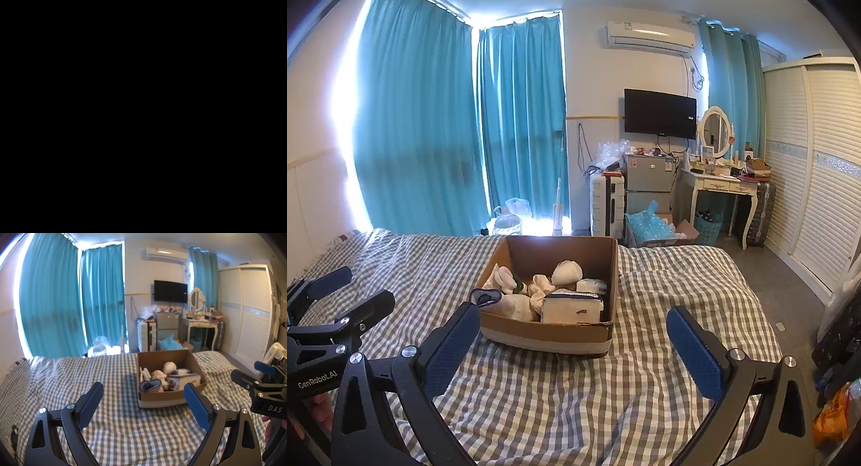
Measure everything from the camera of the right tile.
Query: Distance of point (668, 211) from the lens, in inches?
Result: Approximately 71.6 in
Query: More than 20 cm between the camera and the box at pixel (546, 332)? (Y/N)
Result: Y
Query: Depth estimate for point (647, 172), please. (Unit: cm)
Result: Approximately 171.3 cm
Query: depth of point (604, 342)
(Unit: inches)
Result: Approximately 11.3 in
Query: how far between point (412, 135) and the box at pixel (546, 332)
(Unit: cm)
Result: Approximately 158.7 cm
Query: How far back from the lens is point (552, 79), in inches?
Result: Approximately 72.0 in
